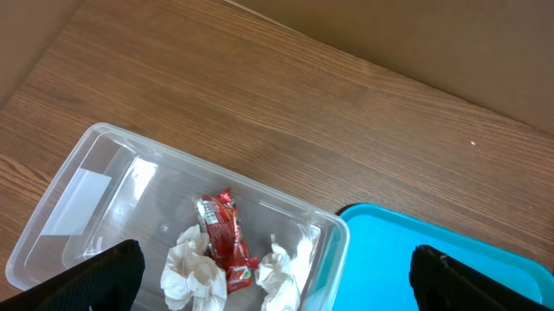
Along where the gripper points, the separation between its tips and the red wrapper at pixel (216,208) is 0.221 m.
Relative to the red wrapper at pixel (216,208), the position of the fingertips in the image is lower.
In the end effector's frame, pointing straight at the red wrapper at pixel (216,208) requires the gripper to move down.
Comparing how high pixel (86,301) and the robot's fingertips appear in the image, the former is lower.
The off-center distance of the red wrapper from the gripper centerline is 0.078 m to the left.
